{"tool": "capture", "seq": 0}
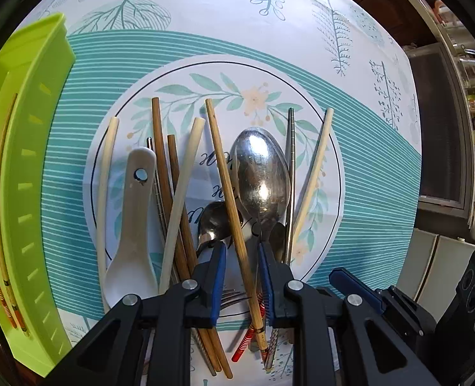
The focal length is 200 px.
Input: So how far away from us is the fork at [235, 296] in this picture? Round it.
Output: 13 cm or so.
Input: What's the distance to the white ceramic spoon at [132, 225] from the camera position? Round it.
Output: Around 9 cm.
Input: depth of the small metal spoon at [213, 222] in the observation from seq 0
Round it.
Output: Close to 12 cm.
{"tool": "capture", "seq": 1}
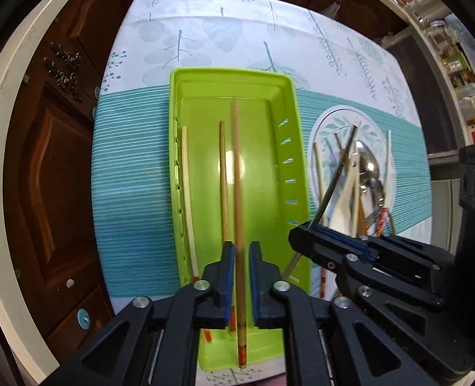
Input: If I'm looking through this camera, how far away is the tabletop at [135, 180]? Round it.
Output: Its depth is about 18 cm.
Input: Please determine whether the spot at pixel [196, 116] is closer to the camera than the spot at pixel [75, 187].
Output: yes
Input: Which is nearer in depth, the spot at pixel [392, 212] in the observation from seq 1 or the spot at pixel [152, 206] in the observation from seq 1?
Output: The spot at pixel [152, 206] in the observation from seq 1 is closest.
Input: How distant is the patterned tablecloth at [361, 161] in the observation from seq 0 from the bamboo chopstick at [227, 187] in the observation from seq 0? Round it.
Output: I get 14 cm.
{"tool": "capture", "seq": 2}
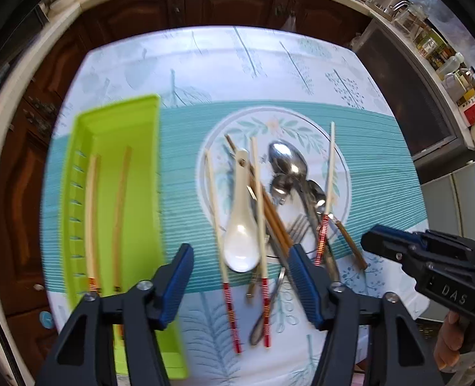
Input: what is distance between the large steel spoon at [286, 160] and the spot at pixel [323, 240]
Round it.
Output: About 10 cm, straight-line.
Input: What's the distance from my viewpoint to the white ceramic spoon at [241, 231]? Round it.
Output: It's 20 cm away.
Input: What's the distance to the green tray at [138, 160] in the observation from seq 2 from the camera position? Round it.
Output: Depth: 21 cm.
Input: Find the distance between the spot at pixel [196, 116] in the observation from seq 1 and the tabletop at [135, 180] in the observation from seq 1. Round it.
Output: Somewhere around 9 cm.
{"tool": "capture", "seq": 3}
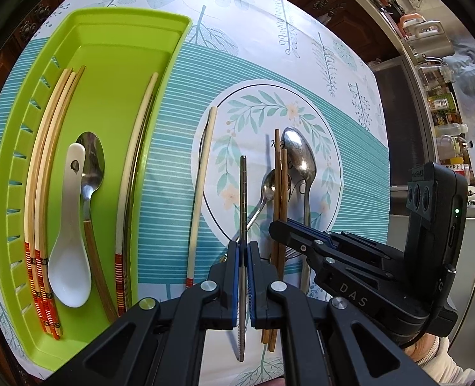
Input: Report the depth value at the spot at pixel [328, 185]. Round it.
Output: 23 cm from the camera.
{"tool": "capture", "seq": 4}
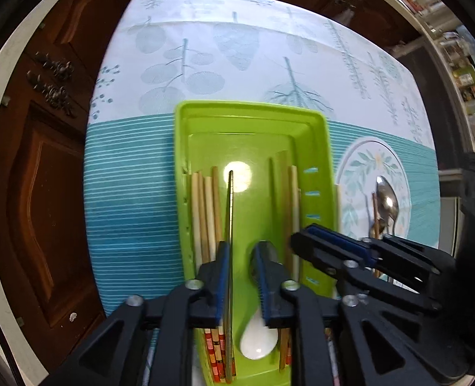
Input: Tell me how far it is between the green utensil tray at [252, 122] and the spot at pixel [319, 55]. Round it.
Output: I'd say 18 cm.
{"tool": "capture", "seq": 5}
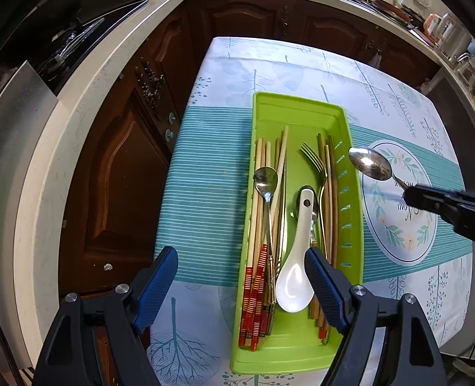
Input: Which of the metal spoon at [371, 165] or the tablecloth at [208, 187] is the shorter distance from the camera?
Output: The metal spoon is nearer.
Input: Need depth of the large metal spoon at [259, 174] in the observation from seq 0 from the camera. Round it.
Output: Looks like 12 cm.
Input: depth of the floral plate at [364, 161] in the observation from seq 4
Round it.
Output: Approximately 21 cm.
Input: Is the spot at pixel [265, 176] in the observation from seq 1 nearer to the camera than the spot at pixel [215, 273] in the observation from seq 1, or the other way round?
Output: The spot at pixel [215, 273] in the observation from seq 1 is closest.
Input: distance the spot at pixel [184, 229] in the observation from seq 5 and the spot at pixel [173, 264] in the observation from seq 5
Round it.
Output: Just about 10 cm.
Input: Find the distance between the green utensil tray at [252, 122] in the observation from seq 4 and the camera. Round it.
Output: About 15 cm.
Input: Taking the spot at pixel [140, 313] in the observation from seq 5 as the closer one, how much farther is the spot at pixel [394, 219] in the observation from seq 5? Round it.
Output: That's about 15 cm.
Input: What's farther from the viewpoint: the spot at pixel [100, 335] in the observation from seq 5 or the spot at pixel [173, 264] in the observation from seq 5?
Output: Looks like the spot at pixel [100, 335] in the observation from seq 5.
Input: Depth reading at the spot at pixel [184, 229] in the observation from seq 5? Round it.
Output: Estimated at 21 cm.
